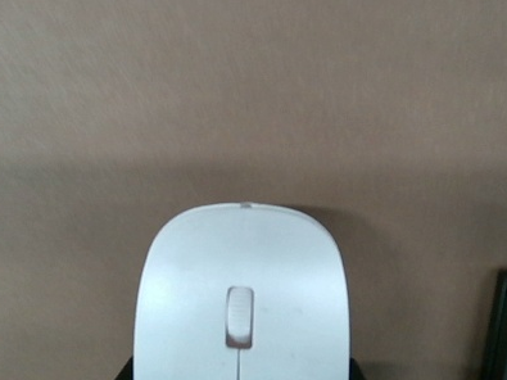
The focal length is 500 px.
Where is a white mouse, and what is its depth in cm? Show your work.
Pixel: (243, 345)
Edge pixels: (134, 358), (348, 358)
Apparent size = 348 − 134 = 214 px
Real size ≈ 5.4 cm
Distance = focal length × real size / apparent size = 500 × 5.4 / 214 = 12.6 cm
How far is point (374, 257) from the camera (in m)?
0.150
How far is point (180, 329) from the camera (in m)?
0.124
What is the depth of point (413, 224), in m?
0.148
